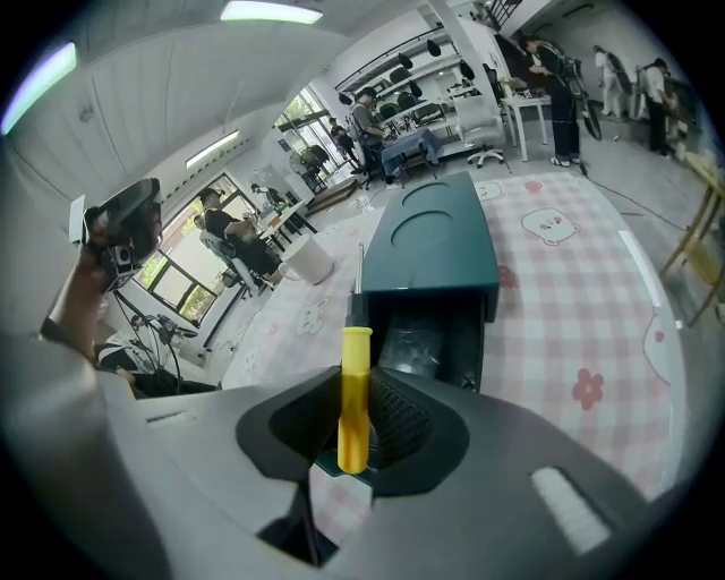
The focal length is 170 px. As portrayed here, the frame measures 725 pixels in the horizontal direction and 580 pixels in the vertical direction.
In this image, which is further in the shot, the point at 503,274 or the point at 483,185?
the point at 483,185

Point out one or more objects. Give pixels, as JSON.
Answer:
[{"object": "thin metal shaft", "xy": [359, 270]}]

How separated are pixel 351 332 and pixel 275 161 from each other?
240.31 inches

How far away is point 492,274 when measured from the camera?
11.6cm

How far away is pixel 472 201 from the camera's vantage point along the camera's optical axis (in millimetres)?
177

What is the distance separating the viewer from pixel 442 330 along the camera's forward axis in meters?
0.168

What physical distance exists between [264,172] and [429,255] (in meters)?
5.781

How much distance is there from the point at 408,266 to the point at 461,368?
0.371 feet

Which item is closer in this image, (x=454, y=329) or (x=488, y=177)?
(x=454, y=329)

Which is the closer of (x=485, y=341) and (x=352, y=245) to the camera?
(x=485, y=341)

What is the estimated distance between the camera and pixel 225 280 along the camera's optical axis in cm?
352.0

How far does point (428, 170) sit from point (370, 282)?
3073mm

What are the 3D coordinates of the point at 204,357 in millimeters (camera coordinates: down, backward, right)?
(1753, -3195, -3782)

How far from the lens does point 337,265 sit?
0.395 metres

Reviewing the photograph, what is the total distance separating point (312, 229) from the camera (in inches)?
91.90

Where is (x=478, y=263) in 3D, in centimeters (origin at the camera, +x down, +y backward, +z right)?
(-2.0, -12.9, 10.3)

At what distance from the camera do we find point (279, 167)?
4291mm

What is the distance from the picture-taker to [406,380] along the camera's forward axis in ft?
0.266
